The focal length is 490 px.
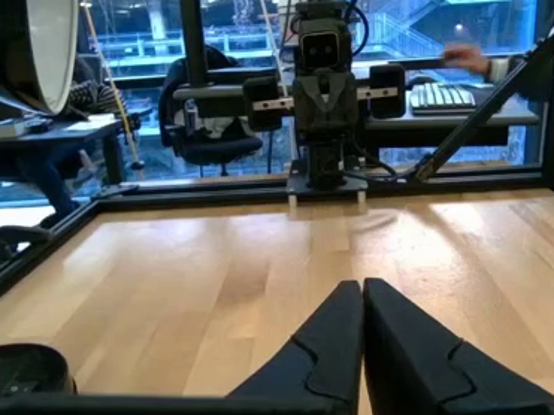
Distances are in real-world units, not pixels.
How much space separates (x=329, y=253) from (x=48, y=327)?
30.7 cm

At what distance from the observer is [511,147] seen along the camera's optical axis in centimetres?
90.3

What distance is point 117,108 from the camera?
2.367 meters

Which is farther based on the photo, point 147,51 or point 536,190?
point 147,51

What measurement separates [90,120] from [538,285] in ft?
7.035

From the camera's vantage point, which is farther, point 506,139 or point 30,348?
point 506,139

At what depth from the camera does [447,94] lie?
106.3cm

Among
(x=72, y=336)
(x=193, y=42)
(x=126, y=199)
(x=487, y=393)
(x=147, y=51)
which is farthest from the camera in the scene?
(x=147, y=51)

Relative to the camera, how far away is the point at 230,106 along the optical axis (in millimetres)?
1068

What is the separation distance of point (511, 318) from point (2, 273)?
1.774 ft

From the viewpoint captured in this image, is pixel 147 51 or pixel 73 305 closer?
pixel 73 305

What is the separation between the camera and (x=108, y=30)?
3459 mm

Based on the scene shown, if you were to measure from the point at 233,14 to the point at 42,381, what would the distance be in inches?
127.75

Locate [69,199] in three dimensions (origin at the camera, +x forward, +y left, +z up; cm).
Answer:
(245.0, 100.6, 4.0)

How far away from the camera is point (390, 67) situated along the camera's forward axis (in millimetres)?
577

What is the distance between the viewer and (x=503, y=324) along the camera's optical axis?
413 millimetres

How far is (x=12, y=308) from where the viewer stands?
1.697 ft

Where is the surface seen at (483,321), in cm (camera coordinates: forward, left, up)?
(42.1, -18.7, -10.3)

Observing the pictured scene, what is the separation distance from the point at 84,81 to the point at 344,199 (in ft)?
6.991

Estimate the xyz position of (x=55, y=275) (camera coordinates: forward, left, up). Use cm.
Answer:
(58.9, 25.8, -8.0)

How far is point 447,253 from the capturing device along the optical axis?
0.558 metres

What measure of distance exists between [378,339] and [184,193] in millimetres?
737

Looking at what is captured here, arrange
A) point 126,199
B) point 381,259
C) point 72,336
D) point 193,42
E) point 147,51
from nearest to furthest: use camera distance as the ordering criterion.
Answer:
point 72,336 < point 381,259 < point 126,199 < point 193,42 < point 147,51
